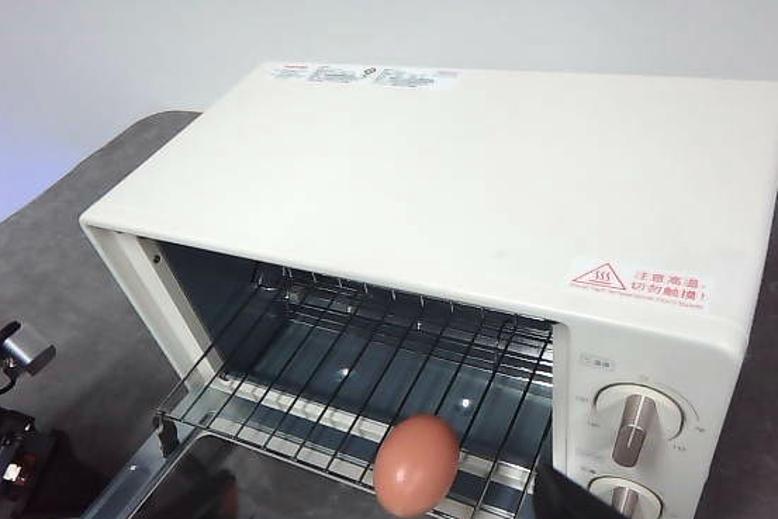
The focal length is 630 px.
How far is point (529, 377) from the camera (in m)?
0.478
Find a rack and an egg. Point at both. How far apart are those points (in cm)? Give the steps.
Rack: pixel (314, 362), depth ≈ 52.7 cm
Egg: pixel (415, 470), depth ≈ 35.0 cm
Offset in the image plane ≈ 9.2 cm
Depth offset = 52.7 - 35.0 = 17.7 cm
Total distance = sqrt(offset in the image plane^2 + depth offset^2) = sqrt(9.2^2 + 17.7^2) = 19.9 cm
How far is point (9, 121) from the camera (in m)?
1.160
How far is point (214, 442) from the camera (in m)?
0.505
